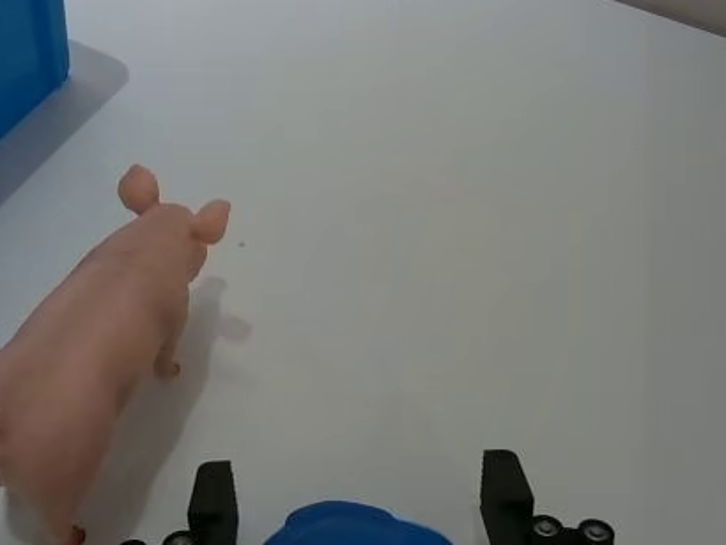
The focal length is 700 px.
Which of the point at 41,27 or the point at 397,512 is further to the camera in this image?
the point at 41,27

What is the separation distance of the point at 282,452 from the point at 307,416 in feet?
0.044

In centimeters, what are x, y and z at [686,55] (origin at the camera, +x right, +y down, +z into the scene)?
(17.8, -12.0, 39.6)

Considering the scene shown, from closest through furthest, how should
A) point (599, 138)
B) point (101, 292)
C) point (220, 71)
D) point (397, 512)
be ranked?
point (101, 292)
point (397, 512)
point (220, 71)
point (599, 138)

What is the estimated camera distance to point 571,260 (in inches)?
10.39

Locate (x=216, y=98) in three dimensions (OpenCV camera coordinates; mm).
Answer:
(-60, -71, 288)

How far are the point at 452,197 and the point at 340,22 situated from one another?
0.128 metres

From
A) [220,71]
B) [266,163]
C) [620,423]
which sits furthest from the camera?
[220,71]

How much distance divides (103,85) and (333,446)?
0.588 ft

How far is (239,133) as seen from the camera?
10.87 inches

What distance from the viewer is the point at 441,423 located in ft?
0.672

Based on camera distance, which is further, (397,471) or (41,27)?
(41,27)

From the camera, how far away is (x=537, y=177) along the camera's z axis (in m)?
0.294

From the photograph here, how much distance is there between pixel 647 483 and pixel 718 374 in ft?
0.190

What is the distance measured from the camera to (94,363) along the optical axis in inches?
5.64

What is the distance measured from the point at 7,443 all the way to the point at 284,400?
8.3 cm

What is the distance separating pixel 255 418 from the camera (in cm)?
19.3

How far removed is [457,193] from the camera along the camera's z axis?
0.277 meters

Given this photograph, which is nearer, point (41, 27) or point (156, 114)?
point (41, 27)

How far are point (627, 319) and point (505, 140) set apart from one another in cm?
10.0

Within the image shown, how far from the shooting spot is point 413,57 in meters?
0.339

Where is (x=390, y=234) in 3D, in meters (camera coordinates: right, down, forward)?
(0.010, -0.013, 0.254)

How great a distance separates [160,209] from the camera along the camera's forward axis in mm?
181
